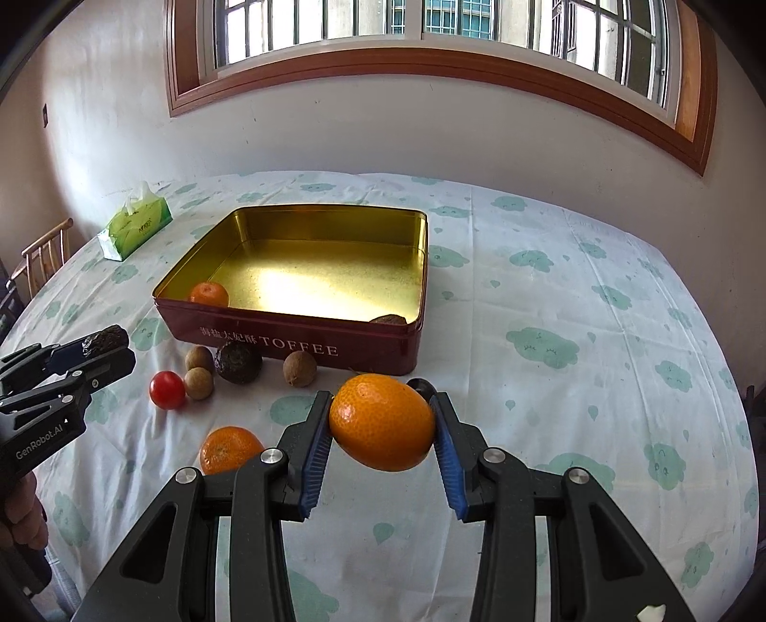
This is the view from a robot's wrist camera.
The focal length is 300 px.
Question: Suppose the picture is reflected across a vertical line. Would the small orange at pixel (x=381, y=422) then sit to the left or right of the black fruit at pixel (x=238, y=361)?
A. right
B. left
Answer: B

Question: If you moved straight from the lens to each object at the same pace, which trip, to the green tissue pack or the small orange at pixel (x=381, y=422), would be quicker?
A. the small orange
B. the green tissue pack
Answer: A

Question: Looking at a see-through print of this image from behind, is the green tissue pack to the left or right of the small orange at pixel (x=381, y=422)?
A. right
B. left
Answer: A

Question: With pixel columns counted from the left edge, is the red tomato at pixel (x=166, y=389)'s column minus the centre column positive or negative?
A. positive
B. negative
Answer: B

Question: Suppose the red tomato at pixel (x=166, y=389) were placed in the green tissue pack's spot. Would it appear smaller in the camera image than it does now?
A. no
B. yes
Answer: B

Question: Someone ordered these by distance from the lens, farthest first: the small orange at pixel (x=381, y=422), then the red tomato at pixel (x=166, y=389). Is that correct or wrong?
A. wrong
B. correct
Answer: A

